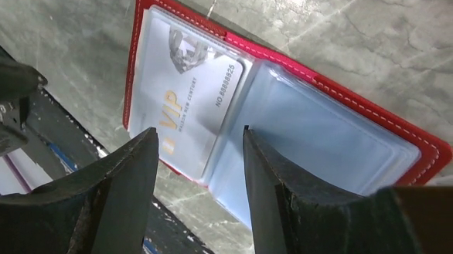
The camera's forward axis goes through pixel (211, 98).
Prompt: How far is the white VIP credit card from the fingertips along the camera's axes (x right, y down, z forward)? Express x, y, z in inches as the signed offset from the fingertips to it.
Response: (-0.3, -1.2, 0.3)

